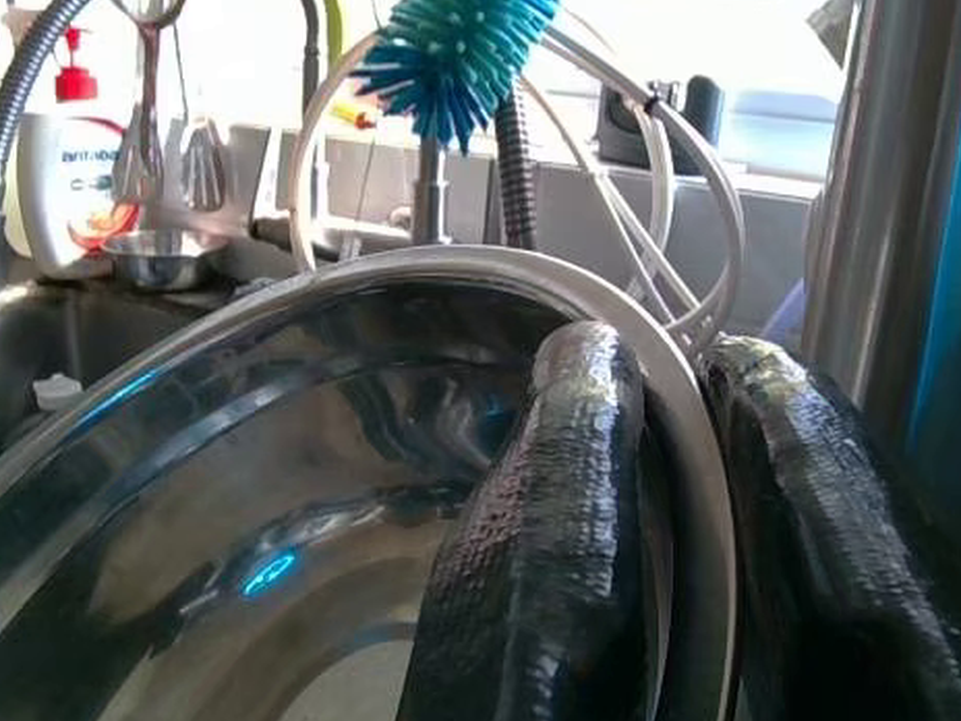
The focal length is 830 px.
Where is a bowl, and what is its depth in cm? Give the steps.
Pixel: (164, 257)
Opposite edges: (112, 260), (210, 260)
Span in the image = 210 − 112 = 98 px
True span ≈ 7.0 cm
Depth = focal length × true span ÷ span in the image = 830 × 7.0 ÷ 98 = 59.3 cm
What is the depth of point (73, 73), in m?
0.62
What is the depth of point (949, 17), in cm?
15.2
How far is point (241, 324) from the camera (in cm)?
16.3
